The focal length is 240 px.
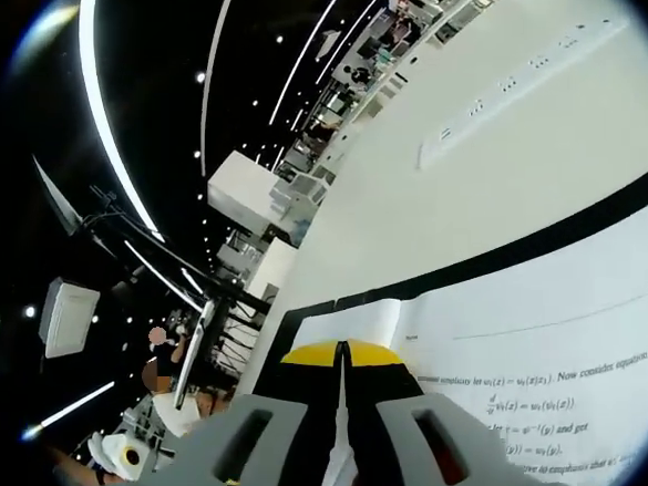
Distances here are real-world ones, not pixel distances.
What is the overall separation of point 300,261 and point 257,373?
235 millimetres

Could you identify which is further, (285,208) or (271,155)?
(271,155)

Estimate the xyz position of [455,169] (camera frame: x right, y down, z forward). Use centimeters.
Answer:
(9.2, -5.1, 14.0)

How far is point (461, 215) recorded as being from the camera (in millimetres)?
114

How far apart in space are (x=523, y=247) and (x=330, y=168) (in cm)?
294.4

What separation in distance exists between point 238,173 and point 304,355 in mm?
4900

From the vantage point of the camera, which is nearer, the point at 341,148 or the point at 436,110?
the point at 436,110

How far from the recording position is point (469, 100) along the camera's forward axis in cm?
16.3

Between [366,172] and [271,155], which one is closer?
[366,172]

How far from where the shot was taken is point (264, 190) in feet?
14.455

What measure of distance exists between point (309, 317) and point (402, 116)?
1.206ft

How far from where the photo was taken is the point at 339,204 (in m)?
0.427

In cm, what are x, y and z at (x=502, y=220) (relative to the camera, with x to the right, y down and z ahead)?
(8.1, -1.0, 8.4)

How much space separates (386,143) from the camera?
0.367m

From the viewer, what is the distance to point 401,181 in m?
0.220

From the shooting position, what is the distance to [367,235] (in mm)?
229

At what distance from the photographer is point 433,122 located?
0.717 feet
